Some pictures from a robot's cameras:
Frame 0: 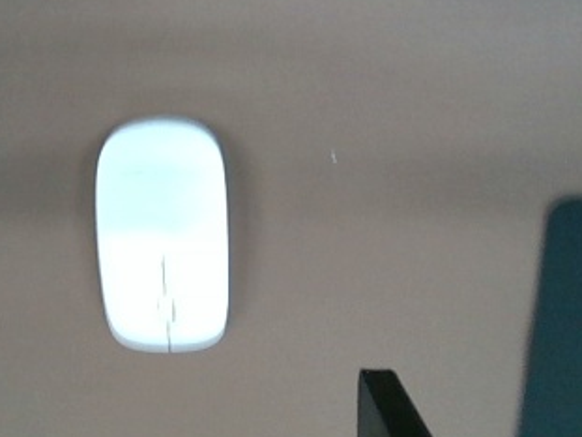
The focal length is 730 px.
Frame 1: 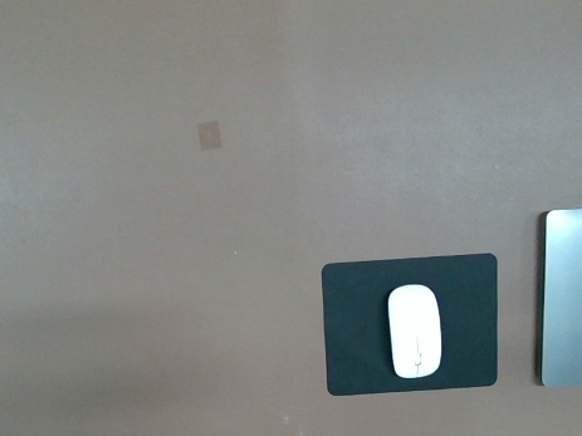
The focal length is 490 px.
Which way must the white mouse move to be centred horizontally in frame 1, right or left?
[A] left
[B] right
[A] left
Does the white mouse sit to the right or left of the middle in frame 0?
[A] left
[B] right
[A] left
